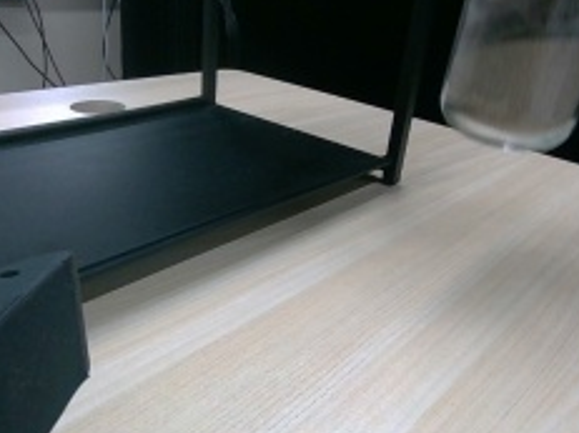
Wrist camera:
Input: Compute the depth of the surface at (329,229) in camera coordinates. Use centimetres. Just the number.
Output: 30.2
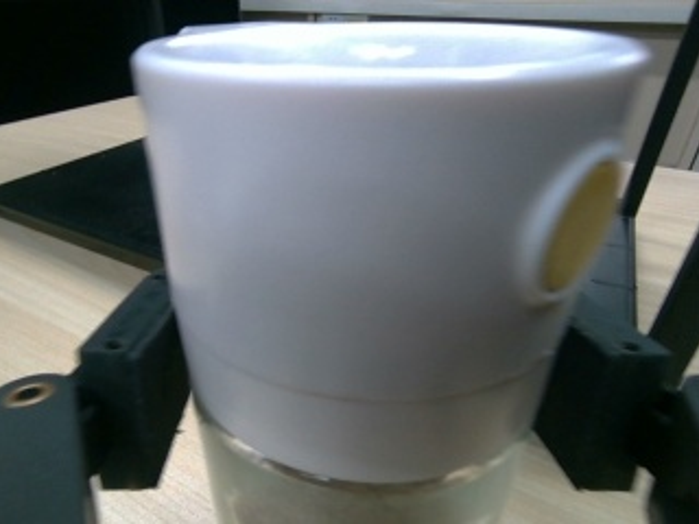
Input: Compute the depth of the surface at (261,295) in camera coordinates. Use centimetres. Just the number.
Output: 4.8
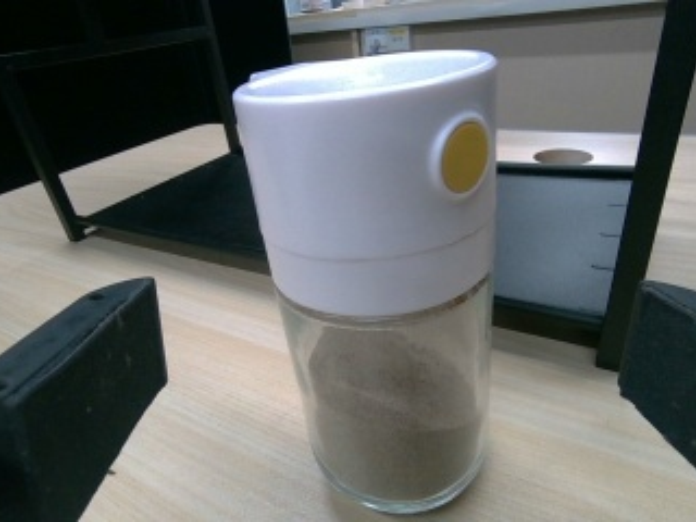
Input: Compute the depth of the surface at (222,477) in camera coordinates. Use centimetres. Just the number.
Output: 17.0
